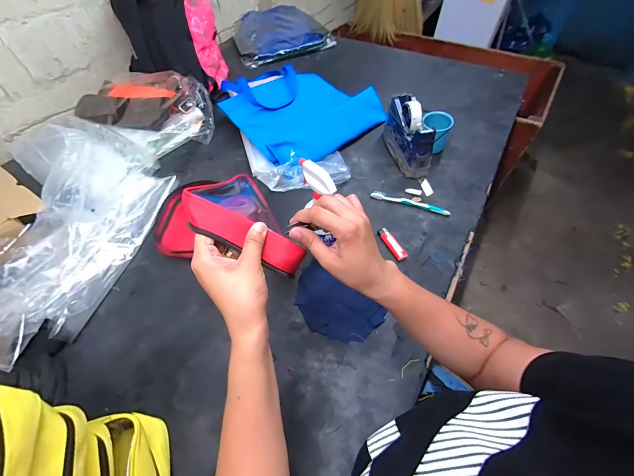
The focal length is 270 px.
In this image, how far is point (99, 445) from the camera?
323 mm

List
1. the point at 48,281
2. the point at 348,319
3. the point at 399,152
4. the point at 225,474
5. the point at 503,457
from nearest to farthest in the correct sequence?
the point at 503,457, the point at 225,474, the point at 348,319, the point at 48,281, the point at 399,152

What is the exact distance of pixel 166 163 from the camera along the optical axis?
756 millimetres

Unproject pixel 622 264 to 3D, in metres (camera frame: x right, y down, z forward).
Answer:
(1.633, 0.141, 1.448)

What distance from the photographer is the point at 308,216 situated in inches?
11.46

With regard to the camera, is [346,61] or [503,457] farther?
[346,61]

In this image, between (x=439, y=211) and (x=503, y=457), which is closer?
(x=503, y=457)

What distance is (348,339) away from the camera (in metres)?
0.47

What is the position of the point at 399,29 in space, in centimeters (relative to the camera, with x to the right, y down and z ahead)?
(48.3, -122.6, 159.2)

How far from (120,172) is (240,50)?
73.1 cm

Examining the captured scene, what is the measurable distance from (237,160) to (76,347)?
1.757ft

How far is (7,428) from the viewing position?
8.76 inches

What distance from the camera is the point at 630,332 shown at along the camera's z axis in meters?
1.24

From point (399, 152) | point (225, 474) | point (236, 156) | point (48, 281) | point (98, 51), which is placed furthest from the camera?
point (98, 51)

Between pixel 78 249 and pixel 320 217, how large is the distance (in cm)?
57.6

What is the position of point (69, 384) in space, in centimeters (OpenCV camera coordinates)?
(-40.9, 24.2, 44.9)

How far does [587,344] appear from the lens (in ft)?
4.00

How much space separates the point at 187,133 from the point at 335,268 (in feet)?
2.40

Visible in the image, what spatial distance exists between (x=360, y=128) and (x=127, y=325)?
2.434ft

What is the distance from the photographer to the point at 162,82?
0.78 m

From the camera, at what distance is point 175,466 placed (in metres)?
0.39

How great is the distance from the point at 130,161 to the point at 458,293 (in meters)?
1.49

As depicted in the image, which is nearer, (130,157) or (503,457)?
(503,457)
